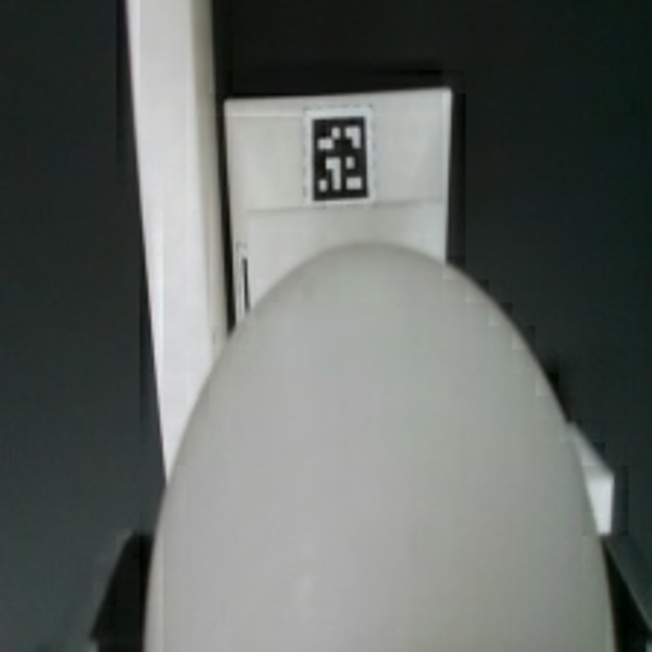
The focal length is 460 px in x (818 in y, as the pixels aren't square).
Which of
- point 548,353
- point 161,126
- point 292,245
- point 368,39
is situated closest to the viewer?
point 292,245

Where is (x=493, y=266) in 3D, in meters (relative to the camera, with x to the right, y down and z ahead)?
(0.069, -0.013, 0.194)

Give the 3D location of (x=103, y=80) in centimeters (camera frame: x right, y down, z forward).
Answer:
(-8.8, -5.2, 17.9)

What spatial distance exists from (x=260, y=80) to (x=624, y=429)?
0.181 meters

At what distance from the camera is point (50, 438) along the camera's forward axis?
202 millimetres

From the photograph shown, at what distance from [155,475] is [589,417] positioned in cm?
19.4

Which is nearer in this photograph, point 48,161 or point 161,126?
point 161,126

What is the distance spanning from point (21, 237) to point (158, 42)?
0.282 ft

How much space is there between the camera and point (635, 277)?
0.197m

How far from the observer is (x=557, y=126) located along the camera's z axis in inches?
7.31

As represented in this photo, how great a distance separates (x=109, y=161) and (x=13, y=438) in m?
0.084

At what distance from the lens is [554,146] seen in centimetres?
18.7

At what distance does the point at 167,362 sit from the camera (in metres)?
0.167

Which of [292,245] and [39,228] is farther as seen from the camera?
[39,228]

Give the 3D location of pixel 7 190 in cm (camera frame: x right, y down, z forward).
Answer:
(-13.0, -2.9, 18.4)

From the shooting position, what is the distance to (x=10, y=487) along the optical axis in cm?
20.5

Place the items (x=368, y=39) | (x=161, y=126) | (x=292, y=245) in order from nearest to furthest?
(x=292, y=245) → (x=161, y=126) → (x=368, y=39)

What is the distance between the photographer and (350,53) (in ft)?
0.589

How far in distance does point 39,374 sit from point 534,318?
21.2 cm

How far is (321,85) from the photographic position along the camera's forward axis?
0.594 ft

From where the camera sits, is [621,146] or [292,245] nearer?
[292,245]

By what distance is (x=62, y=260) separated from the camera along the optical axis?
0.190 m

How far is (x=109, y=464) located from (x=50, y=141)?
80 millimetres
